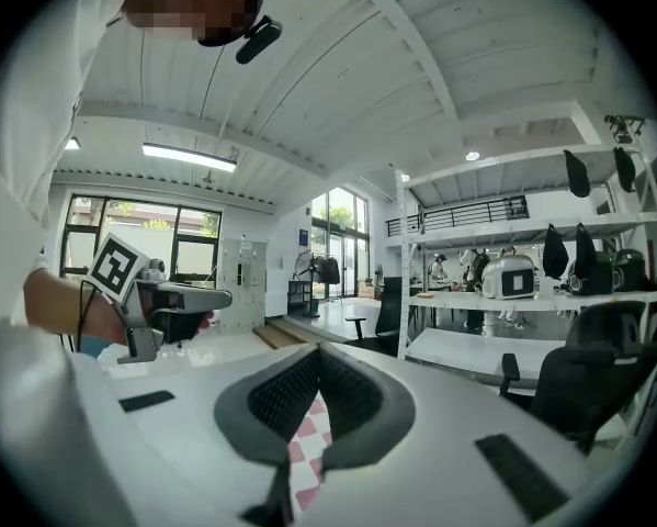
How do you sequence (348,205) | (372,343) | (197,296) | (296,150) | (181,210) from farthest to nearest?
(348,205) → (181,210) → (296,150) → (372,343) → (197,296)

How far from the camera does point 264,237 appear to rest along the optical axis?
355.4 cm

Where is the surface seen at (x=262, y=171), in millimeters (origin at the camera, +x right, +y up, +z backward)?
(-1067, 1508, -2396)

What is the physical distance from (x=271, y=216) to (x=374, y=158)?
265.5 cm

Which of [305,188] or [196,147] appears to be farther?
[305,188]

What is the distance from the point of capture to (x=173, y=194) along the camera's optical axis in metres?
2.32

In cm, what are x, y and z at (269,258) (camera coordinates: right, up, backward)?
(-132.7, 11.1, -357.6)

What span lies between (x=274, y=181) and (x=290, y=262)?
6.191ft

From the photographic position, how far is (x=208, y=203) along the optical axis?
2820mm

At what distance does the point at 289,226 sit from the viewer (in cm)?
397.5

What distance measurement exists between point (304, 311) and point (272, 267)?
4.106 ft

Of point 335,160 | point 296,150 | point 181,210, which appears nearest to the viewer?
point 296,150

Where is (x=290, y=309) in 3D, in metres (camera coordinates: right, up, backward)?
(-0.896, -1.073, -3.748)

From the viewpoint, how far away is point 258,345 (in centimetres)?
234.4

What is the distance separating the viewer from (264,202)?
3.50m

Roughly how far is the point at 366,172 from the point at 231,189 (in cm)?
255.1

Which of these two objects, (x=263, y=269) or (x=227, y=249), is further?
(x=263, y=269)

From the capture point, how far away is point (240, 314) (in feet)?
9.14

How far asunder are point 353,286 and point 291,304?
8.715 feet

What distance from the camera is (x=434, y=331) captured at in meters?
1.30

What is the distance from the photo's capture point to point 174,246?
250.5cm

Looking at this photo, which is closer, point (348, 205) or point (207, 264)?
point (207, 264)

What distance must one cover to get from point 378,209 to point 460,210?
3.11m
